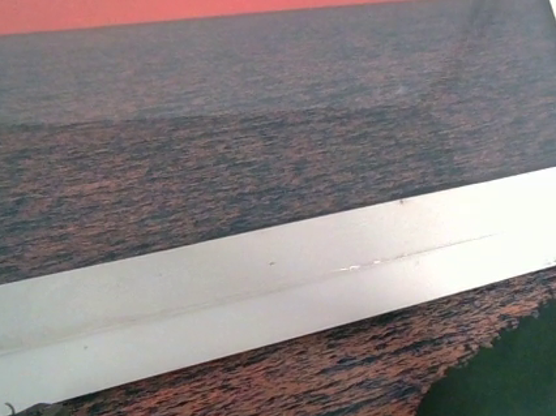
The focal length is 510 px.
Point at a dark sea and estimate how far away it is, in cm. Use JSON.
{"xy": [80, 149], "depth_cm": 11.2}
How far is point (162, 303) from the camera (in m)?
0.112
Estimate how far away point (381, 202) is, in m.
0.129
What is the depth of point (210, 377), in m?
0.113
